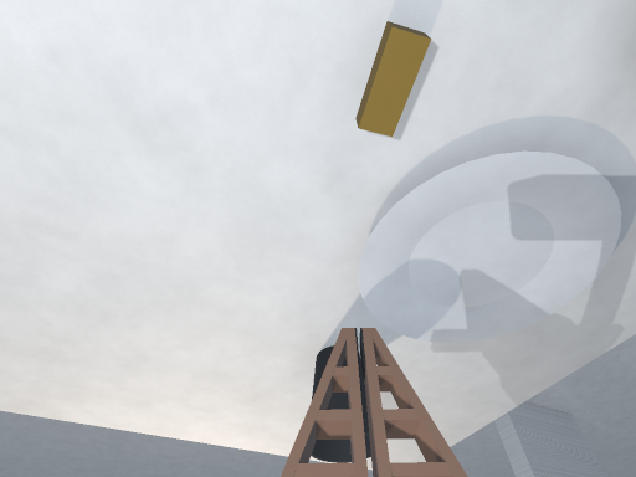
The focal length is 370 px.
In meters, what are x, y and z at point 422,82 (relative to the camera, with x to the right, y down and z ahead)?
(0.076, -0.112, 0.274)

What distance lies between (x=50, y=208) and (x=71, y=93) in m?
0.11

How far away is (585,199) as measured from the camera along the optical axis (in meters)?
0.33

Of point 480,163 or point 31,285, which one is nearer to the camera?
point 480,163

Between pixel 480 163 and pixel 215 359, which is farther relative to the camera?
pixel 215 359

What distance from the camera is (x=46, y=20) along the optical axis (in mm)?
247

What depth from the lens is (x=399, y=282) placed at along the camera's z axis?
39.1 cm

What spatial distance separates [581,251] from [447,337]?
168 mm

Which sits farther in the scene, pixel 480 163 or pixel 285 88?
pixel 480 163

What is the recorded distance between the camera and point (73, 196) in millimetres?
328

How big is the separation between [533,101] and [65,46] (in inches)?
13.09

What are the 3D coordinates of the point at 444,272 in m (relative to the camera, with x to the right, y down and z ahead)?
(0.133, 0.036, 0.388)

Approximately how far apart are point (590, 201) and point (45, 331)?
589 millimetres

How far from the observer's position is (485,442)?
2.35m

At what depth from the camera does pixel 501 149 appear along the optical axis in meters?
0.31

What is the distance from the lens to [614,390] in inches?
77.60

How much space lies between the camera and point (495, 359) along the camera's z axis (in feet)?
1.63
